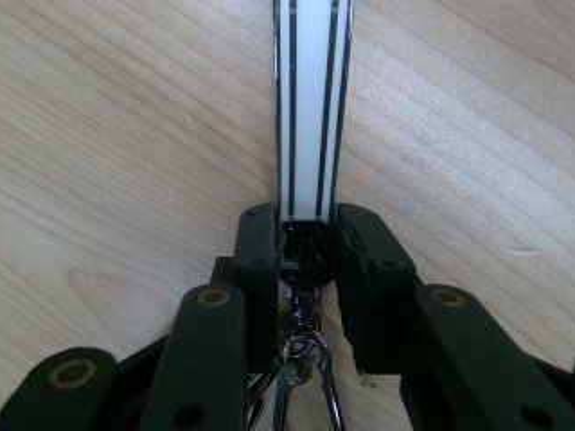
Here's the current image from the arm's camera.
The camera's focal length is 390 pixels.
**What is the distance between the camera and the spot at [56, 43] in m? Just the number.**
0.100

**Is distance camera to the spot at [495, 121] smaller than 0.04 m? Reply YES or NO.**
NO

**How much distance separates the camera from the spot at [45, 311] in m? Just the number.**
0.114

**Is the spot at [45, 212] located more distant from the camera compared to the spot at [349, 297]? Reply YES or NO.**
YES

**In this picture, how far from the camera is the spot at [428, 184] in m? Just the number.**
0.107

